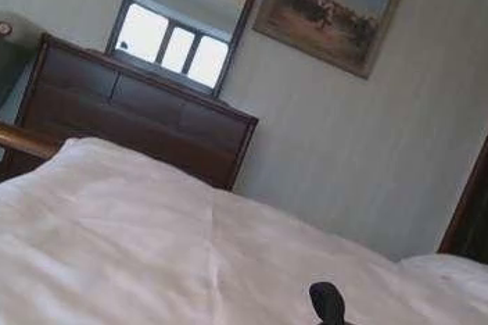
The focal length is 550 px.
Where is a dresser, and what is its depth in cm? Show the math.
Location: (83, 93)
Endpoints: (30, 79), (245, 151)
Size in the image = sqrt((245 - 30)^2 + (151 - 79)^2) = 227 px
Physical size: about 112.2 cm
Depth = focal length * physical size / size in the image = 550 * 112.2 / 227 = 271.9 cm
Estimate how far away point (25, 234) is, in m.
0.545
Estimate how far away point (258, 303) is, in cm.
61.1
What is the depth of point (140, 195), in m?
0.945
